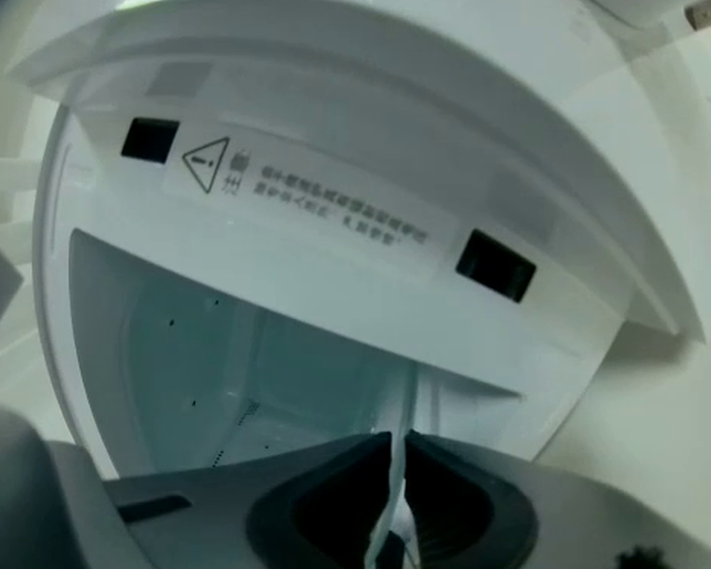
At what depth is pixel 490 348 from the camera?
5.4 centimetres

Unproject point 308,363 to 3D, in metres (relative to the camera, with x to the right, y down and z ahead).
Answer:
(-0.072, 0.116, 0.333)

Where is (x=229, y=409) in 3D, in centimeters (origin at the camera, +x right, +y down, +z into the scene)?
(-19.2, 17.5, 29.7)

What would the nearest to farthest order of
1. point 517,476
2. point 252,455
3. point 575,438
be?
point 517,476
point 575,438
point 252,455

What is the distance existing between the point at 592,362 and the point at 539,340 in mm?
32

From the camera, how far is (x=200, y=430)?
0.750 ft

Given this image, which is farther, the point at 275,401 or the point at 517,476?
the point at 275,401

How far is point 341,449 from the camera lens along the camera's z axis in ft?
0.19

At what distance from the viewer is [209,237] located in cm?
5.4

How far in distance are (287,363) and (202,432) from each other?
0.490 ft

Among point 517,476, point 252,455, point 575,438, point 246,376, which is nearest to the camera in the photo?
point 517,476

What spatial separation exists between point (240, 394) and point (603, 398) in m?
0.42

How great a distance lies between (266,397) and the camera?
0.35 m

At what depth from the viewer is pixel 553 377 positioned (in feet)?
0.18

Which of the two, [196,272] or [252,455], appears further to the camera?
[252,455]

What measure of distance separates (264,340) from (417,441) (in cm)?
30.6

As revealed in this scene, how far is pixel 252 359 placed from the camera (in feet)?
1.09

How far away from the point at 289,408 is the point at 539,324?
1.280ft

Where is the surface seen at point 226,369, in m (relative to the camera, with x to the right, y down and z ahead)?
(-0.179, 0.110, 0.289)

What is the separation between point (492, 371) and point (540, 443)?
0.170ft

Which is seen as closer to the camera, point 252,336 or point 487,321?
point 487,321

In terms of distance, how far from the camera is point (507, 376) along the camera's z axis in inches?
2.17

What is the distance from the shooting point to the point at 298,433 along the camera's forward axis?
327 mm
